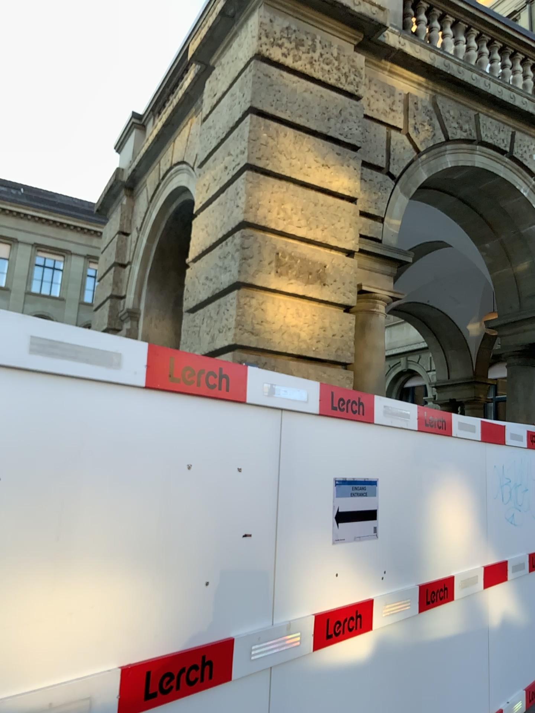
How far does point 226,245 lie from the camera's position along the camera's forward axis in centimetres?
498

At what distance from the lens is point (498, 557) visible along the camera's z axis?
169 inches

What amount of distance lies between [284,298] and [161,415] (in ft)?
9.74

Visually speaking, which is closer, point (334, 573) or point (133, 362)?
point (133, 362)

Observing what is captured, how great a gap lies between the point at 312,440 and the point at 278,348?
2.16m

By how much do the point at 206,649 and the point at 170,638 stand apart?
0.17 meters

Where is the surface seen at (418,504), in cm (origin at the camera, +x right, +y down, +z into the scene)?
(86, 88, 338)

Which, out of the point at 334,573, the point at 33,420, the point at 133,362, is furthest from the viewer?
the point at 334,573

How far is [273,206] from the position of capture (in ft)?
16.3

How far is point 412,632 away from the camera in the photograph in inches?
127

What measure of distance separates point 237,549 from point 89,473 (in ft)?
2.41

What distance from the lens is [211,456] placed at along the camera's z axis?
219cm

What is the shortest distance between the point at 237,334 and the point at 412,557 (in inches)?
84.4

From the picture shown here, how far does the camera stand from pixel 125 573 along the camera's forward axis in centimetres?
185

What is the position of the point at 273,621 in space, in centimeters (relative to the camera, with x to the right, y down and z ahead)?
(3, 108, 237)

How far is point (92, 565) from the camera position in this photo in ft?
5.79

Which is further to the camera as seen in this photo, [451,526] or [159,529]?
[451,526]

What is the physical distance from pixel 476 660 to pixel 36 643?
321 cm

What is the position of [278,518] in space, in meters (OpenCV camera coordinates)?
(0.05, 0.69, 2.45)

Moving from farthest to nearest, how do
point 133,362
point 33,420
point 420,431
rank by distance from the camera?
point 420,431 → point 133,362 → point 33,420

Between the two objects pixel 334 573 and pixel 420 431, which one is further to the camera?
pixel 420 431

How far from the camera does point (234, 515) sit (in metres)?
2.25

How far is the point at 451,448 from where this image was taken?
3.78 metres
